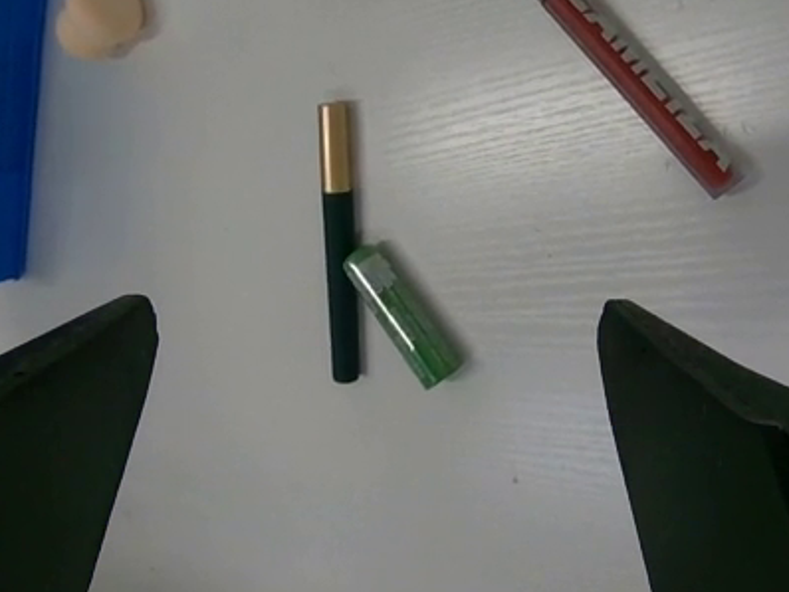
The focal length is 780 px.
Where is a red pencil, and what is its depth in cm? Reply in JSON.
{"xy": [617, 58], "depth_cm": 26.5}
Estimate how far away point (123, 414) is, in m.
0.136
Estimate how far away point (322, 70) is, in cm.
35.2
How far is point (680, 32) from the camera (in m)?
0.264
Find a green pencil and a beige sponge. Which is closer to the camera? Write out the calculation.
Green pencil: pixel (401, 315), depth ~ 33.5 cm
Beige sponge: pixel (102, 10), depth ~ 39.6 cm
Depths: 33.5 < 39.6
Answer: green pencil
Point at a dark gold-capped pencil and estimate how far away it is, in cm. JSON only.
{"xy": [339, 260], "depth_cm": 35.4}
